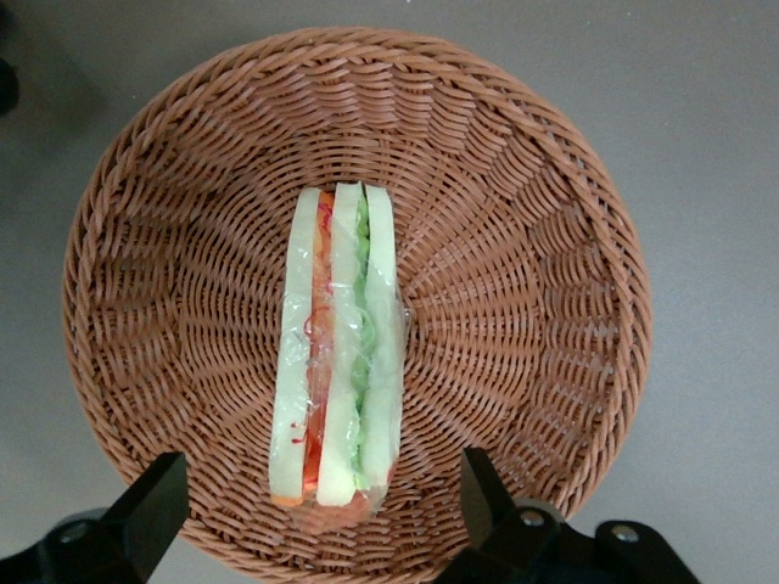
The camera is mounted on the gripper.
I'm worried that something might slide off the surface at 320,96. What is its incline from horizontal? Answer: 64°
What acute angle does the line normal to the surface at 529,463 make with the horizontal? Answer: 24°
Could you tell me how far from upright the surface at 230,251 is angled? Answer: 88°
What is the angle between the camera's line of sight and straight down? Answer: 11°
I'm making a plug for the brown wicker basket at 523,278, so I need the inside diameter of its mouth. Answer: 269 millimetres
